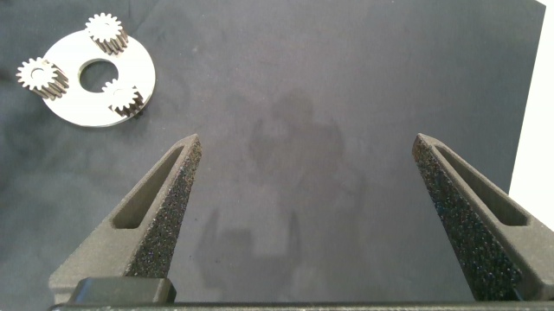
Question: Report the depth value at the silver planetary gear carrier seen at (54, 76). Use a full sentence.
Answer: From the viewpoint of this photo, the silver planetary gear carrier seen at (54, 76) is 33.9 cm away.

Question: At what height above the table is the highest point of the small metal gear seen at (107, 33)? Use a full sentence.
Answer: The top of the small metal gear seen at (107, 33) is 4.1 cm above the table.

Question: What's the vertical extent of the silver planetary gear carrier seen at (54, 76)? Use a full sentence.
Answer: As it sits, the silver planetary gear carrier seen at (54, 76) is 4.0 cm tall.

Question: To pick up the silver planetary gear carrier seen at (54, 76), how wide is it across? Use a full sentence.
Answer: The silver planetary gear carrier seen at (54, 76) is roughly 13.8 cm across.

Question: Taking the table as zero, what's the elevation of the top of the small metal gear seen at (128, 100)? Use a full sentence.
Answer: Measured up from the table, the highest point of the small metal gear seen at (128, 100) is at 2.3 cm.

